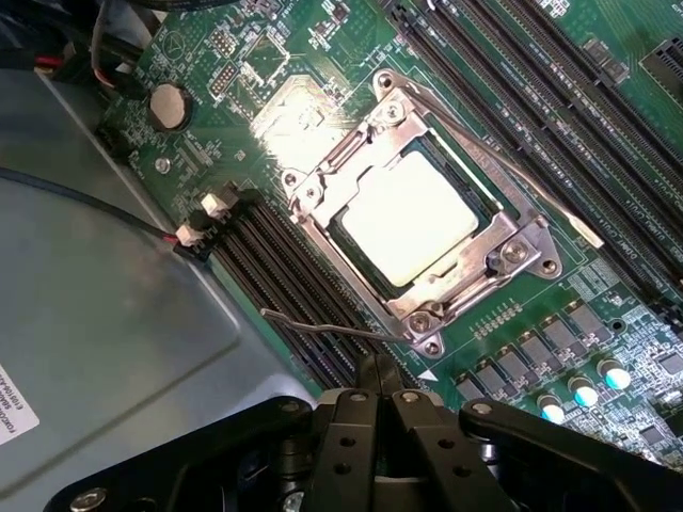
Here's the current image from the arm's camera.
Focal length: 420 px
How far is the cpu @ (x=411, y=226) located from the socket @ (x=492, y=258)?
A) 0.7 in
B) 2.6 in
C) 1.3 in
C
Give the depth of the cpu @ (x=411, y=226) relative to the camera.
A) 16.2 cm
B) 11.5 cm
A
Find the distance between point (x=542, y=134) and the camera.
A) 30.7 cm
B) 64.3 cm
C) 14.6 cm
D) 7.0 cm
C
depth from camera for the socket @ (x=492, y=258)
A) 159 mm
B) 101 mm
A
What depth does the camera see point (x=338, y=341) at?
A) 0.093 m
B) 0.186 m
B
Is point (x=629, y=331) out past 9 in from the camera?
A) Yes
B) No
B
